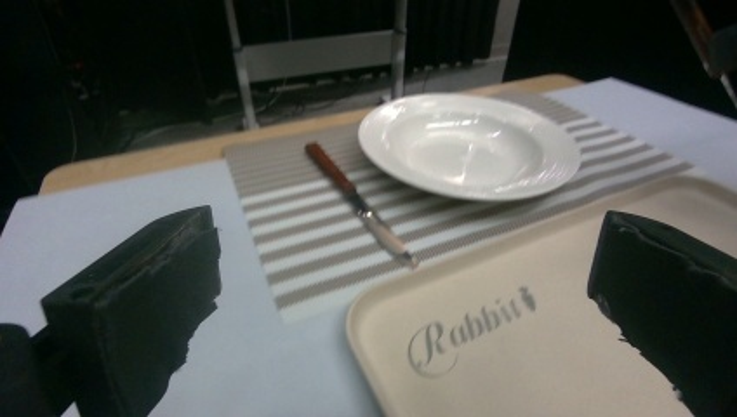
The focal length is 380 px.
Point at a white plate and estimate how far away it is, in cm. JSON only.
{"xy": [471, 148], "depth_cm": 41.1}
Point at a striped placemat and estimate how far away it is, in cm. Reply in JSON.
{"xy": [324, 258], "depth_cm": 28.9}
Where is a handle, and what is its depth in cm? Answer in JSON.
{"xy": [313, 148], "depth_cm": 40.3}
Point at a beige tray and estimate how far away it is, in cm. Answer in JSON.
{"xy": [548, 365], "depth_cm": 21.8}
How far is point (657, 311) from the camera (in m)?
0.071
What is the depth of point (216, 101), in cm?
206.6
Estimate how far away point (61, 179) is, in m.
0.406
